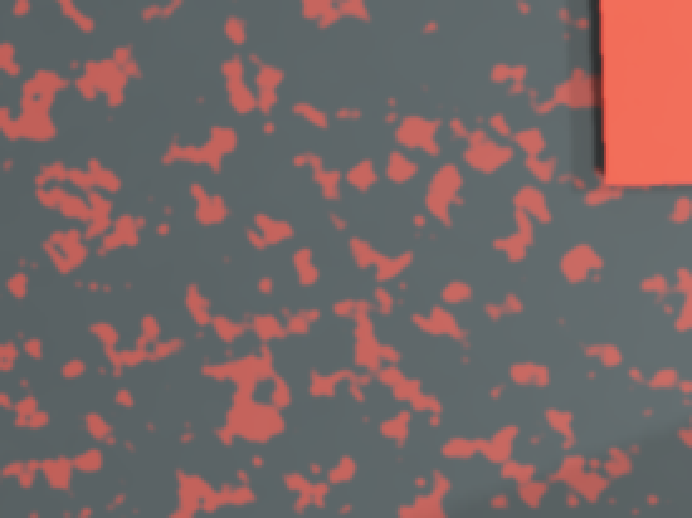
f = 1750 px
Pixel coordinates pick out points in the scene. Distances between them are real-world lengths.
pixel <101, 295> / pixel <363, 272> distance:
5.3 centimetres.
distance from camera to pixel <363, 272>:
33.1 centimetres.
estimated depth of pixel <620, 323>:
32.5 centimetres.
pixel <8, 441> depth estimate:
35.7 centimetres.
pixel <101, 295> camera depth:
34.3 centimetres.
